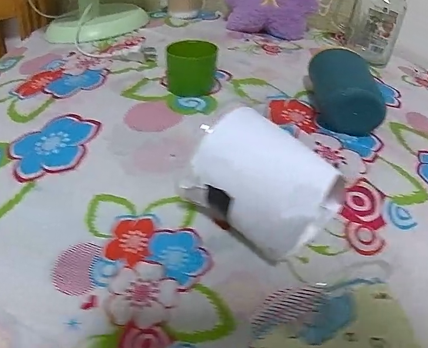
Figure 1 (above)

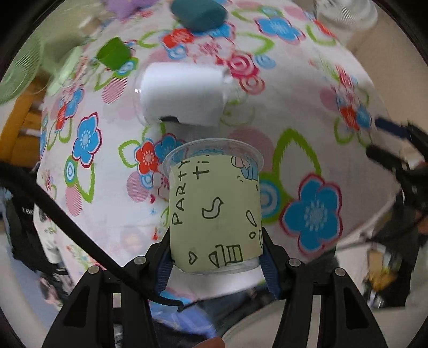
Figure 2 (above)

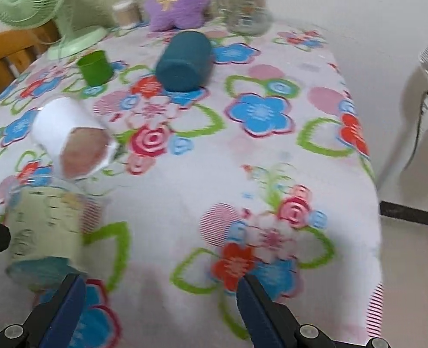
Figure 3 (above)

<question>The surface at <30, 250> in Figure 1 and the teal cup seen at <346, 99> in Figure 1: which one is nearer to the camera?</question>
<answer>surface at <30, 250> in Figure 1</answer>
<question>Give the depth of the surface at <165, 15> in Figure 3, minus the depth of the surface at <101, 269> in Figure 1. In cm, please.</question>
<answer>28.9</answer>
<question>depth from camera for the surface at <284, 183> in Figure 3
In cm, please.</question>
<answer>23.7</answer>
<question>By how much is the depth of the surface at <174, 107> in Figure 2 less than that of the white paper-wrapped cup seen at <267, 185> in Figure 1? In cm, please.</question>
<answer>6.0</answer>
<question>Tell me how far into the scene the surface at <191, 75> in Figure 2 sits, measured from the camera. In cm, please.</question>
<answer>11.2</answer>
